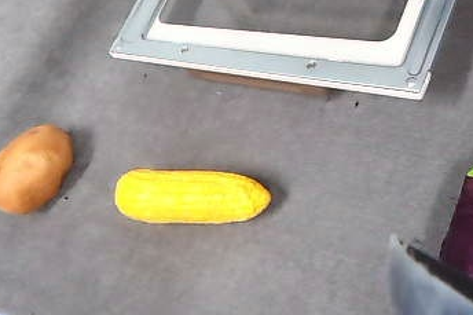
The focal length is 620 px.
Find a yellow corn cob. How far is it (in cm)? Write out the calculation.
Location: (154, 197)
Edge pixels: (192, 221), (193, 171)
Apparent size = sqrt((193 - 192)**2 + (221 - 171)**2) = 50 px
True size ~ 3.9 cm
Depth = focal length * true size / apparent size = 620 * 3.9 / 50 = 48.4 cm
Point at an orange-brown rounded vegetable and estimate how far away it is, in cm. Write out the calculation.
Location: (24, 176)
Edge pixels: (6, 146), (55, 195)
Apparent size = sqrt((55 - 6)**2 + (195 - 146)**2) = 69 px
True size ~ 6.3 cm
Depth = focal length * true size / apparent size = 620 * 6.3 / 69 = 56.6 cm
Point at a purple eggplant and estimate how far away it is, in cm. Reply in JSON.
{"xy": [472, 242], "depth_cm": 36.6}
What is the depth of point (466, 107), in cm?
43.9
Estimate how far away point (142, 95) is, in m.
0.59
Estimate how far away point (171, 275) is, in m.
0.49
